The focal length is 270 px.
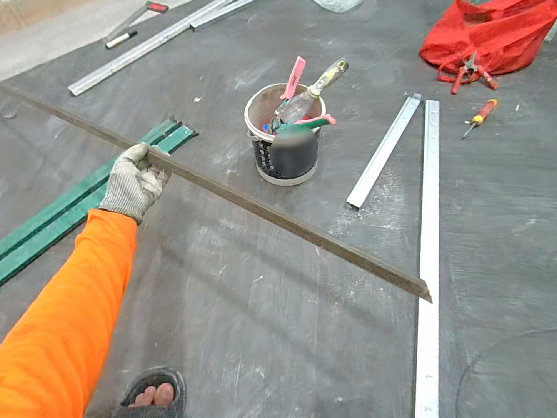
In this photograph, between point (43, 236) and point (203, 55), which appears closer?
point (43, 236)

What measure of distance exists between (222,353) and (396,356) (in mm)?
357

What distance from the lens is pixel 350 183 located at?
726 mm

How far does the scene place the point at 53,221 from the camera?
2.268 ft

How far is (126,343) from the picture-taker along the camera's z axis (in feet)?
1.884

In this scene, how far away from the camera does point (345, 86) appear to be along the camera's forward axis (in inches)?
35.96

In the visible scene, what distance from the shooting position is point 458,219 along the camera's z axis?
2.249ft

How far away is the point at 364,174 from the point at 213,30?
0.881 meters

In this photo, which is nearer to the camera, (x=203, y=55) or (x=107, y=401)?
(x=107, y=401)

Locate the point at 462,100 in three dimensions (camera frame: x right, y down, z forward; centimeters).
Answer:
(58.6, -34.6, 85.2)

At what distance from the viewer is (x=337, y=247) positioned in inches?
15.33

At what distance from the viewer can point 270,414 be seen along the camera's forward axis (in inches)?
20.19

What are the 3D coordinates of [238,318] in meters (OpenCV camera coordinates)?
(-0.089, 0.244, 0.594)

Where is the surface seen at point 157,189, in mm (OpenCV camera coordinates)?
(-232, -37, 514)

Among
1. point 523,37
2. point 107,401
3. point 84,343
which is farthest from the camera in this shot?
point 523,37

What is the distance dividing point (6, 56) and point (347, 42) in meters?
1.308

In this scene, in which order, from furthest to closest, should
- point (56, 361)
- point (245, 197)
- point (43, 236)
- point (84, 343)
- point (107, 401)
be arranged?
point (43, 236) → point (107, 401) → point (245, 197) → point (84, 343) → point (56, 361)

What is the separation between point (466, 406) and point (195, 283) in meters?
0.596

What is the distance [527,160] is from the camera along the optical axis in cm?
80.7

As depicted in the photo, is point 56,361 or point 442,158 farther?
point 442,158

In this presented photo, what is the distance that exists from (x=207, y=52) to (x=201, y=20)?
0.213 meters

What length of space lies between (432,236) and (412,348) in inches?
10.26

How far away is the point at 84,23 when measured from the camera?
45.67 inches
